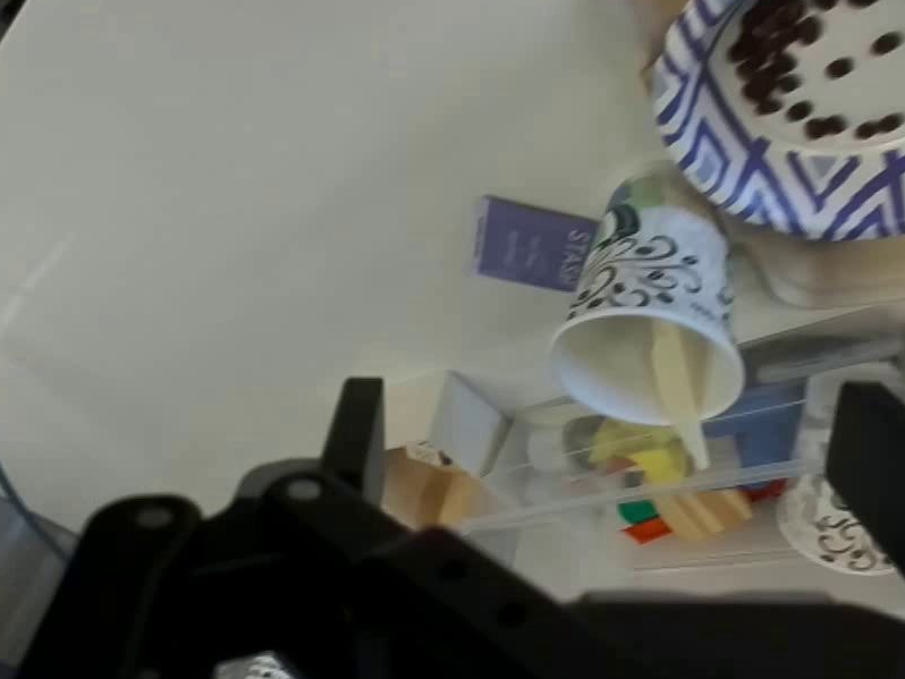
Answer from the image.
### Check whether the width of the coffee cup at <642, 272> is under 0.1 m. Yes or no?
yes

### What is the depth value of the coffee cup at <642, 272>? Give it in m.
The depth is 0.368 m.

